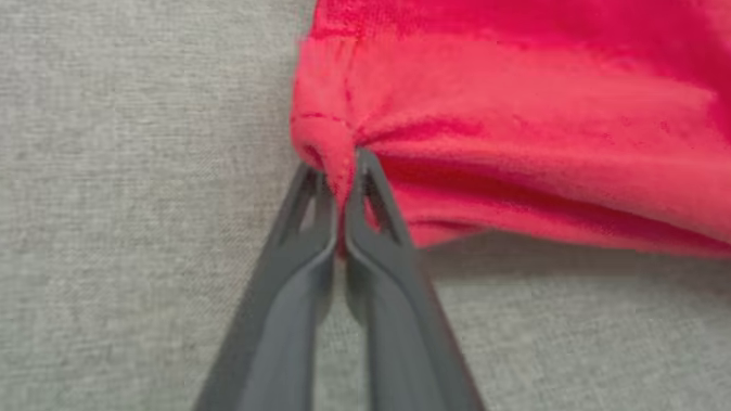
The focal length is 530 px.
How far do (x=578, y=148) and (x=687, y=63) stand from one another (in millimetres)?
73

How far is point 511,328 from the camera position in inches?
5.42

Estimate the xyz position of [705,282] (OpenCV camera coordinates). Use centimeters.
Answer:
(10.0, 2.2, 16.6)

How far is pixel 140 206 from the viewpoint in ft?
0.412

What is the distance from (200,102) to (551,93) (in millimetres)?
112

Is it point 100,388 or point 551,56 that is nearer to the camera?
point 100,388

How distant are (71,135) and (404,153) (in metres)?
0.087

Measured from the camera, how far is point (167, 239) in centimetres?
12.3

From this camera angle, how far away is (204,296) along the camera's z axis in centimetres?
11.9

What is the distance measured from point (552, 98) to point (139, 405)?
0.472 feet

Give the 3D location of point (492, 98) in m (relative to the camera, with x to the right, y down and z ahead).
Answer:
(0.039, -0.033, 0.164)

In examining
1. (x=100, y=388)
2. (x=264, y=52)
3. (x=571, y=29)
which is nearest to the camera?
(x=100, y=388)

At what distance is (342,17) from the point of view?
0.561 feet

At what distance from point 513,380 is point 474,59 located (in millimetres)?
102

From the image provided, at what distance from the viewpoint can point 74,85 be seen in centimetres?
14.0

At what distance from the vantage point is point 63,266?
0.113 metres

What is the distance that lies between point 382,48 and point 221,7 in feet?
0.195

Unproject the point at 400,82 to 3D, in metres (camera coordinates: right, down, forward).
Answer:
(0.011, -0.038, 0.163)

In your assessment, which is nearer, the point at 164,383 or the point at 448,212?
the point at 164,383

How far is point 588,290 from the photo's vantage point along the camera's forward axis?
15.1cm

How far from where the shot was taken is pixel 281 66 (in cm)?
16.8

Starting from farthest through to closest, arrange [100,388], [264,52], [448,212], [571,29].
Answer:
[571,29] → [264,52] → [448,212] → [100,388]

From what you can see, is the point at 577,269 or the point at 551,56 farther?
the point at 551,56
